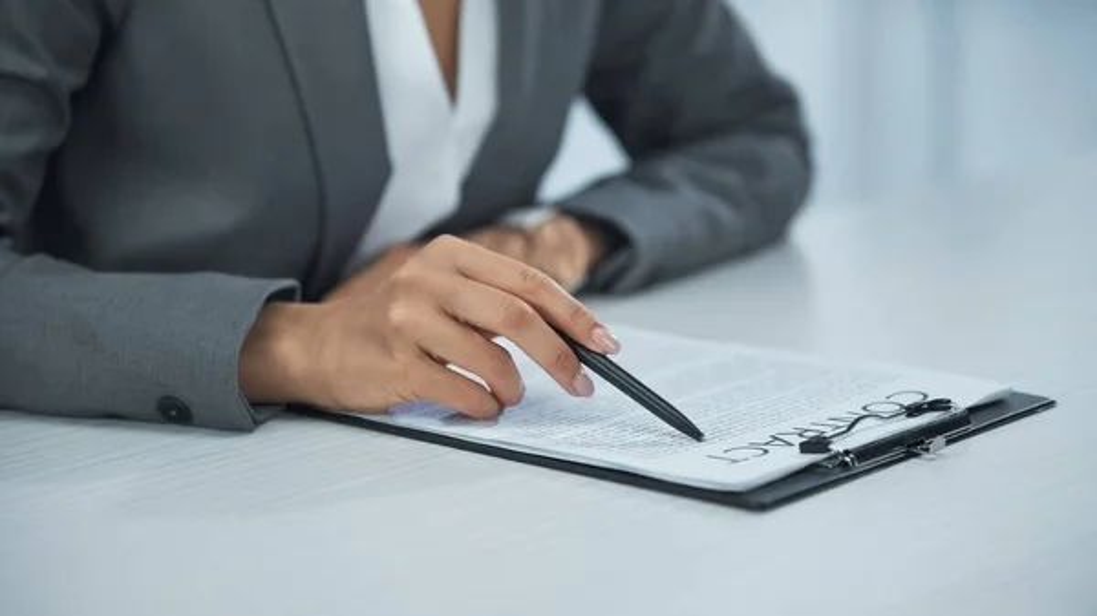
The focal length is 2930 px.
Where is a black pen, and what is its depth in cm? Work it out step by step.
Pixel: (633, 388)
Endpoints: (556, 331), (702, 439)
Apparent span = √((702 − 556)² + (439 − 331)²) = 182 px
Actual span ≈ 9.0 cm
Depth = focal length × actual span / apparent span = 2930 × 9.0 / 182 = 144.9 cm
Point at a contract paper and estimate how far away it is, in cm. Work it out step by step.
Pixel: (713, 399)
Endpoints: (362, 415), (1004, 393)
Apparent span = √((1004 − 362)² + (415 − 393)²) = 642 px
Actual span ≈ 32.4 cm
Depth = focal length × actual span / apparent span = 2930 × 32.4 / 642 = 147.9 cm
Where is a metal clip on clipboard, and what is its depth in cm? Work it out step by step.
Pixel: (896, 441)
Endpoints: (801, 452), (969, 417)
Apparent span = √((969 − 801)² + (452 − 417)²) = 172 px
Actual span ≈ 8.3 cm
Depth = focal length × actual span / apparent span = 2930 × 8.3 / 172 = 141.4 cm
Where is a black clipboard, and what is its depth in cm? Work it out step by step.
Pixel: (756, 496)
Endpoints: (306, 414), (1052, 403)
Apparent span = √((1052 − 306)² + (414 − 403)²) = 746 px
Actual span ≈ 34.7 cm
Depth = focal length × actual span / apparent span = 2930 × 34.7 / 746 = 136.3 cm
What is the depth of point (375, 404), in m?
1.500
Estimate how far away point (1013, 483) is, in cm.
136.7
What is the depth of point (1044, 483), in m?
1.367
